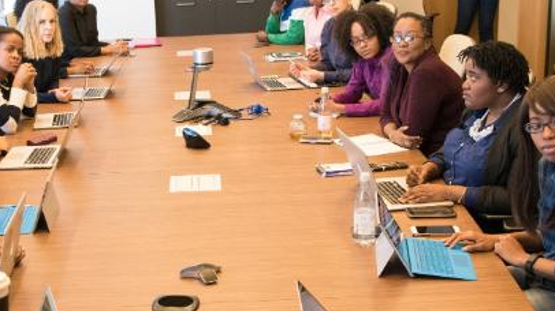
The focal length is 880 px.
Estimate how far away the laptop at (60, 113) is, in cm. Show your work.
Opposite edges: (34, 117), (81, 117)
Actual span ~ 26.6 cm
Apparent span = 81 - 34 = 47 px
Depth = focal length * actual span / apparent span = 880 * 26.6 / 47 = 498.0 cm
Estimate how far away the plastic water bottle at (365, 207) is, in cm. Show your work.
Opposite edges: (366, 170), (365, 244)
Actual span ~ 24.1 cm
Apparent span = sqrt((366 - 365)**2 + (244 - 170)**2) = 74 px
Depth = focal length * actual span / apparent span = 880 * 24.1 / 74 = 286.6 cm
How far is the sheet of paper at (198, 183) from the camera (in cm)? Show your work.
Opposite edges: (168, 184), (221, 183)
Actual span ~ 22.1 cm
Apparent span = sqrt((221 - 168)**2 + (184 - 183)**2) = 53 px
Depth = focal length * actual span / apparent span = 880 * 22.1 / 53 = 366.9 cm
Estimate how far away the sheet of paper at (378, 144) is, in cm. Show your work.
Opposite edges: (349, 138), (407, 149)
Actual span ~ 27.5 cm
Apparent span = sqrt((407 - 349)**2 + (149 - 138)**2) = 59 px
Depth = focal length * actual span / apparent span = 880 * 27.5 / 59 = 410.2 cm
